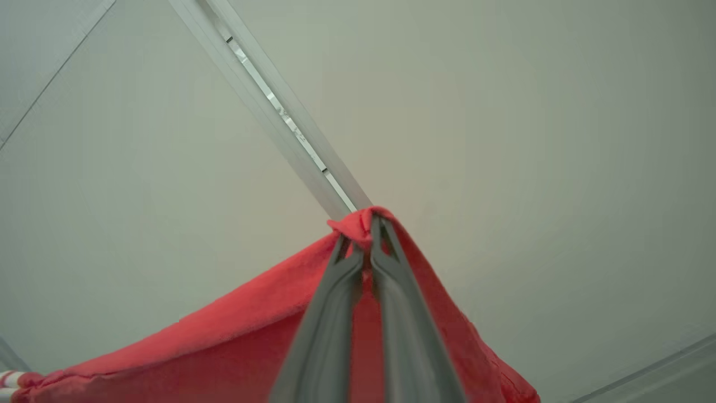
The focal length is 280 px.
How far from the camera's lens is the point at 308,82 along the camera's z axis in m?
0.400

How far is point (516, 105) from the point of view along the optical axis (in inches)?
14.14

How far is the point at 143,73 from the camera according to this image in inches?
16.99

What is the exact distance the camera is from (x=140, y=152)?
1.528 feet

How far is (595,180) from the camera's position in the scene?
38.0cm

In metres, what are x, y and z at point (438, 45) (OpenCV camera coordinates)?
(0.108, -0.205, 0.361)

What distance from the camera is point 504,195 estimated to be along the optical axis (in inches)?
15.77

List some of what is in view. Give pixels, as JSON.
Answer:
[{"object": "garment", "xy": [234, 342]}]

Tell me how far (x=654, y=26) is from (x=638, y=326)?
45.9cm

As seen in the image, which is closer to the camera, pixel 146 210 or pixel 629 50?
pixel 629 50

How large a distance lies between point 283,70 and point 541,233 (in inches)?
17.92

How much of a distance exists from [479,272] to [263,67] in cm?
46.3

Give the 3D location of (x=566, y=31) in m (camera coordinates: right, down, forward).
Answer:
(0.260, -0.210, 0.329)

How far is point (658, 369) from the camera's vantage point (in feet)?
1.436

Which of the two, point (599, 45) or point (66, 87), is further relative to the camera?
point (66, 87)

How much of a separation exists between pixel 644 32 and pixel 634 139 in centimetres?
13.6

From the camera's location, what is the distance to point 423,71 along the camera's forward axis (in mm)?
372
